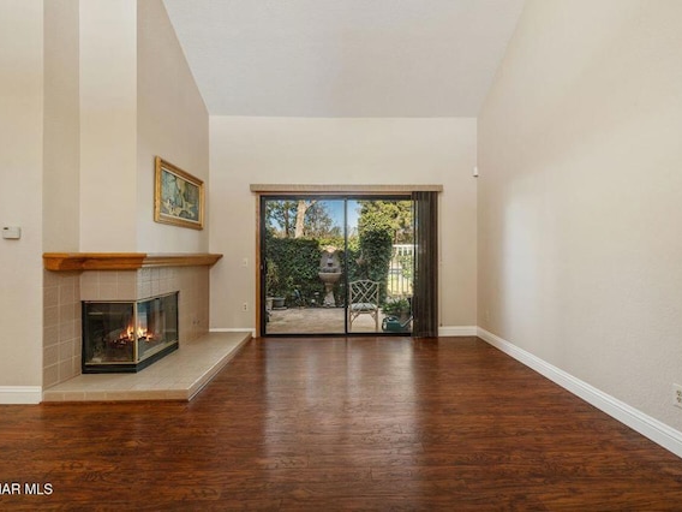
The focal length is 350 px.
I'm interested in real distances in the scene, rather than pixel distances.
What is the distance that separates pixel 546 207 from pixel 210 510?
137 inches

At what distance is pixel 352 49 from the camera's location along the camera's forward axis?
4.08m

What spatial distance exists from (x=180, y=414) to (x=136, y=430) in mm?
312

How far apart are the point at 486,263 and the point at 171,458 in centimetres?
416

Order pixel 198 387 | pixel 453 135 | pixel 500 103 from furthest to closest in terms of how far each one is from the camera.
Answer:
pixel 453 135 > pixel 500 103 > pixel 198 387

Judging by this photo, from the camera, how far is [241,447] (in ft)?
7.15

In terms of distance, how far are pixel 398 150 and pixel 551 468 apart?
4.18 metres

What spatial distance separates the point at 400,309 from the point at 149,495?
391 cm

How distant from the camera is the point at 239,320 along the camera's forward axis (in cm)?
510

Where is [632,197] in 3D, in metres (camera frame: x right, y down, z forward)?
(1.99, -0.40, 2.29)

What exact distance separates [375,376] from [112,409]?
87.6 inches

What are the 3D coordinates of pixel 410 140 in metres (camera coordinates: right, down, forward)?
(1.02, -1.70, 5.04)

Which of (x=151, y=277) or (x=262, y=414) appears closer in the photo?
(x=262, y=414)

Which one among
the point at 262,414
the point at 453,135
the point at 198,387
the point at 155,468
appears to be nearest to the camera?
the point at 155,468

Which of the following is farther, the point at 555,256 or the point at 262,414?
the point at 555,256

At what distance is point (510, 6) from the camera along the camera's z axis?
143 inches

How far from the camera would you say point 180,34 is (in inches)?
156

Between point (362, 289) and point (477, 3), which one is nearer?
point (477, 3)

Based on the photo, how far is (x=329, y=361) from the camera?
3.93 meters

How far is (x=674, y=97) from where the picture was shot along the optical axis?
1997mm

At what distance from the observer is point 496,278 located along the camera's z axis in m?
4.39

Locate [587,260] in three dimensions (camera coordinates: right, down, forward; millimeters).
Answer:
(1992, 33, 2720)

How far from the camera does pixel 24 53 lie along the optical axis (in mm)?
2784
